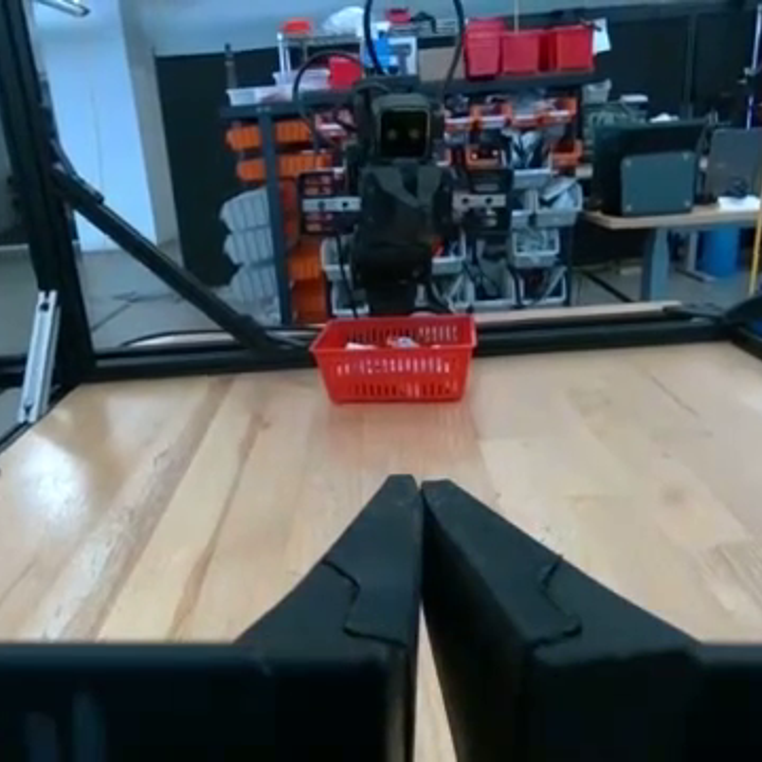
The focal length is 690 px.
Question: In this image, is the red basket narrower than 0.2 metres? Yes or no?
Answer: yes

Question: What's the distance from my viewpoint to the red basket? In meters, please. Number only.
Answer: 0.644

